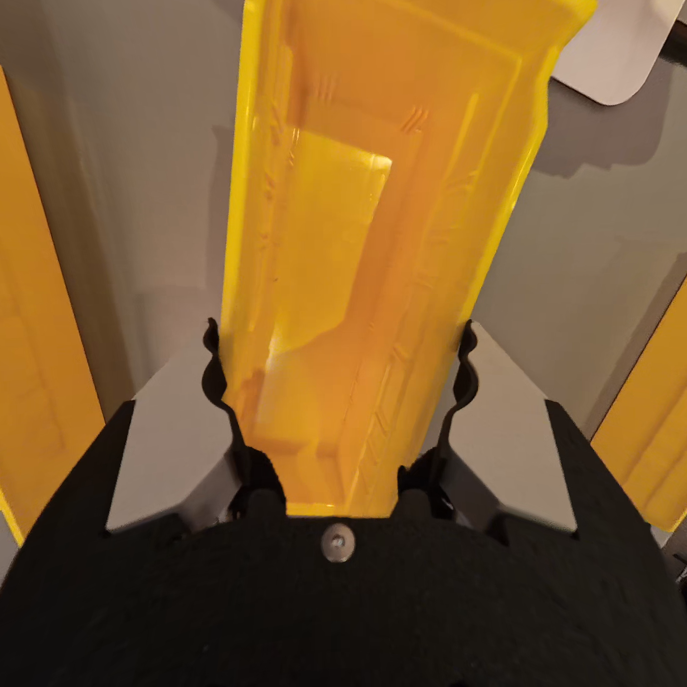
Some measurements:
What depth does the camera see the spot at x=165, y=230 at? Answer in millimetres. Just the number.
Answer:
209
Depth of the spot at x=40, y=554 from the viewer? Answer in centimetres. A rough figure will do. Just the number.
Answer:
5
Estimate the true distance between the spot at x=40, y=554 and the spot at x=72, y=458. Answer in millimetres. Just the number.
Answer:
202
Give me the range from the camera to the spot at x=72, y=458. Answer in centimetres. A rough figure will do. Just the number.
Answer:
20
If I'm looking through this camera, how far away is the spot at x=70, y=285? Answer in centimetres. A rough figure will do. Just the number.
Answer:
21
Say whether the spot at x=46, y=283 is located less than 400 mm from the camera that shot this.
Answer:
Yes.
